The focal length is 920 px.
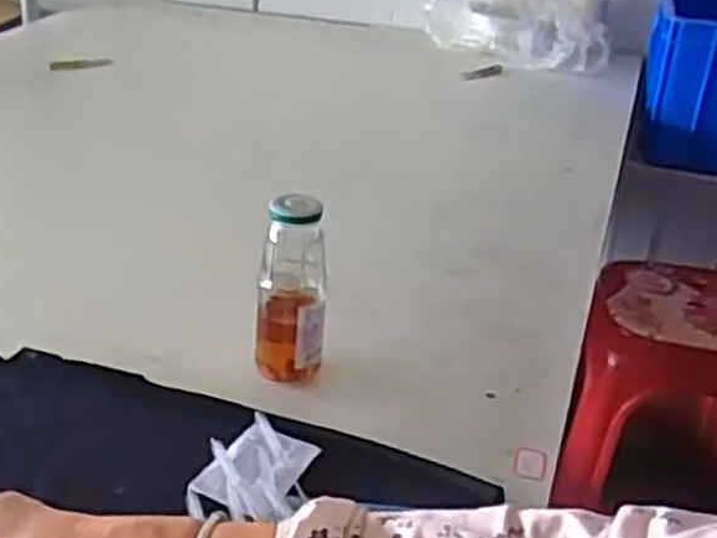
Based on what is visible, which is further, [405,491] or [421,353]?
[421,353]

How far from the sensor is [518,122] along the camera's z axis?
5.514 feet

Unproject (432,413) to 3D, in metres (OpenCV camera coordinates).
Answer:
(0.060, 0.120, 0.764)

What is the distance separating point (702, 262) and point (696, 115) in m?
0.228

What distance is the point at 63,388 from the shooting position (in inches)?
29.38

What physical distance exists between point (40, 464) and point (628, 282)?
39.28 inches

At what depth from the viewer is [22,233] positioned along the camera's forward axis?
45.67 inches

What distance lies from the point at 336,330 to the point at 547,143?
602 millimetres

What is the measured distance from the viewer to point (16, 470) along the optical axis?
2.237 feet

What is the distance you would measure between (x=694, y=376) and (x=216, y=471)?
84.9cm

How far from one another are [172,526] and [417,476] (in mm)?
301

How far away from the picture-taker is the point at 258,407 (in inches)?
29.57

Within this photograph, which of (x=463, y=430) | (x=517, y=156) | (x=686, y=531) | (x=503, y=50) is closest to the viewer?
(x=686, y=531)

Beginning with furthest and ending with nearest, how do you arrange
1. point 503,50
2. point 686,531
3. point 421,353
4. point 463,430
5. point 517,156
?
point 503,50 > point 517,156 > point 421,353 > point 463,430 > point 686,531

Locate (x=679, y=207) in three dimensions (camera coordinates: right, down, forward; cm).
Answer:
(50.1, -9.6, 148.7)

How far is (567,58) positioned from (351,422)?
41.89 inches

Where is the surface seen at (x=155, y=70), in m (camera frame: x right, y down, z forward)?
(-0.407, -0.396, 1.810)

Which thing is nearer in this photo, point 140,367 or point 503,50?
point 140,367

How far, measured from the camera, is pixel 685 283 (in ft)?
4.781

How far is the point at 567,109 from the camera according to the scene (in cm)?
168.2

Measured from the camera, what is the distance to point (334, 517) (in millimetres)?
404

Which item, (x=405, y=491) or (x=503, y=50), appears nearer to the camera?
(x=405, y=491)

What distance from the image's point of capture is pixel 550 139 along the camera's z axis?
133.0cm
